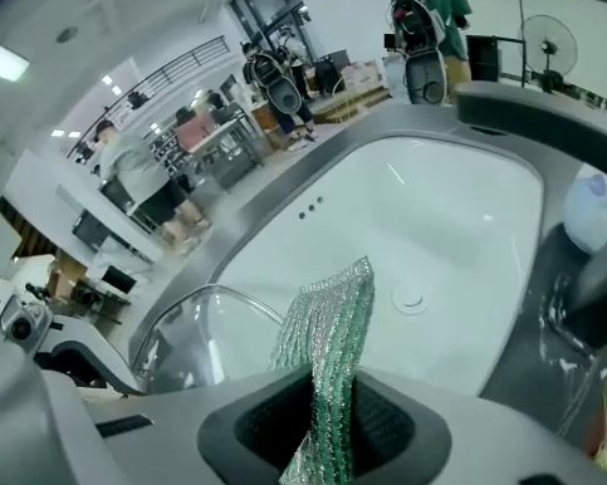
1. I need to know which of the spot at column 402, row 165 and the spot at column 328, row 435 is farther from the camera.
spot at column 402, row 165
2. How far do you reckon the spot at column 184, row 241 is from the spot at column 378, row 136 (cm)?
267.3
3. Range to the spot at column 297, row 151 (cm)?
276.3
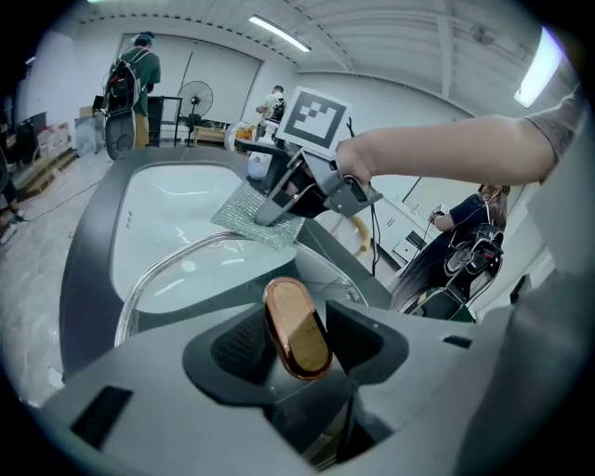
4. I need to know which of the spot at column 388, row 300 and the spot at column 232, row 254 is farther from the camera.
spot at column 388, row 300
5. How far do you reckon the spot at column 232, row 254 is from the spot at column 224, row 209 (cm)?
7.5
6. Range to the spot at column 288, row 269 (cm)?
21.0
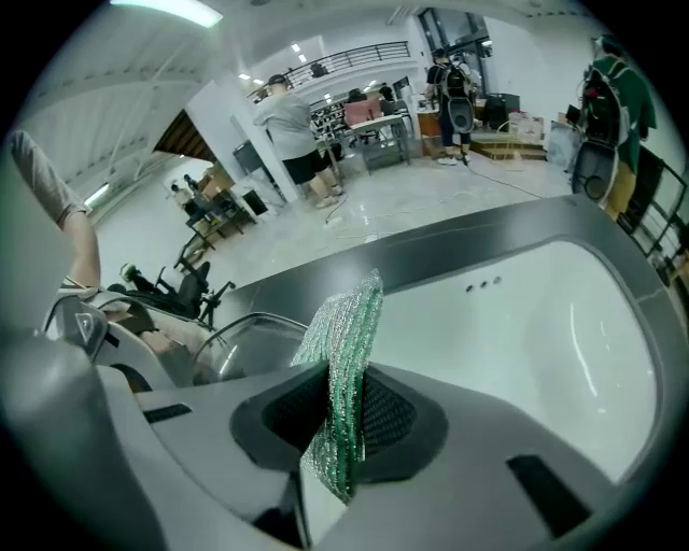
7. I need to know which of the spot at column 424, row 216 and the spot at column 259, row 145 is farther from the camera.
spot at column 259, row 145
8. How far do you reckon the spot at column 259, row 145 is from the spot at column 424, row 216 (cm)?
269.7
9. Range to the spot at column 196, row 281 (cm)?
114.5
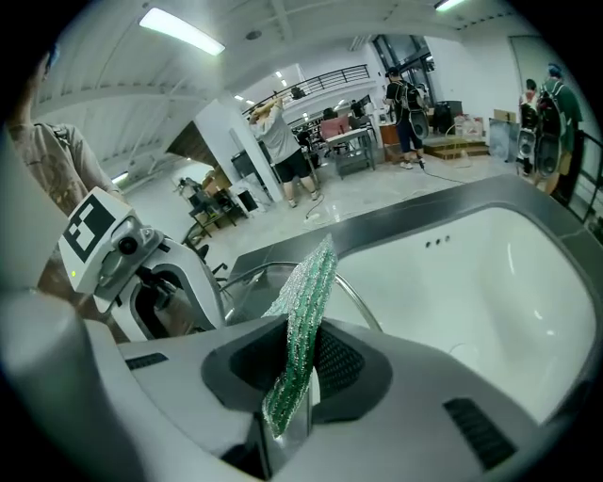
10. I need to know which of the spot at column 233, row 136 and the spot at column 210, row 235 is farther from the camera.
spot at column 210, row 235
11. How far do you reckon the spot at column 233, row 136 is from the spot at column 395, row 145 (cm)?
335.9
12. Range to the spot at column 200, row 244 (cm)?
330.9
